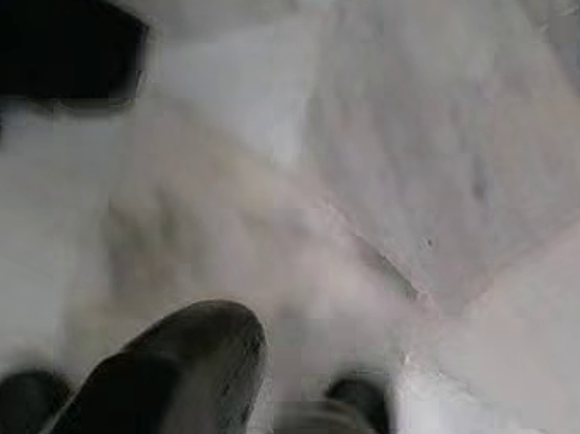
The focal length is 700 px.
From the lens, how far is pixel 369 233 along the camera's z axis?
0.641m

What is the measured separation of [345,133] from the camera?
65.8 centimetres

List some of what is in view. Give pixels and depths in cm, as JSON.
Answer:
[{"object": "marble floor", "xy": [524, 186], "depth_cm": 63.0}]

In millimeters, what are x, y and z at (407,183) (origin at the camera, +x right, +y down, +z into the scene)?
(109, -31, 644)

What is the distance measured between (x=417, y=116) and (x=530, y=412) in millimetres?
293

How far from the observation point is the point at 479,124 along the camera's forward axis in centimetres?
64.4

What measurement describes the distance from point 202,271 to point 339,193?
0.145 m

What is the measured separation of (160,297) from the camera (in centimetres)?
65.5

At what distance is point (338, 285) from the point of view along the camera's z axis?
63.7 cm

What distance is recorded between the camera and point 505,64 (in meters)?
0.649

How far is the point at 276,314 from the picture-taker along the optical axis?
0.640 m

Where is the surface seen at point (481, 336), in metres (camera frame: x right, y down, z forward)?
(0.174, 0.108, 0.614)

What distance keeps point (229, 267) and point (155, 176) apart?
0.109 m

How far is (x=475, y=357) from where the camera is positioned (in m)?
0.612

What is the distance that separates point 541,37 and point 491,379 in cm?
32.5
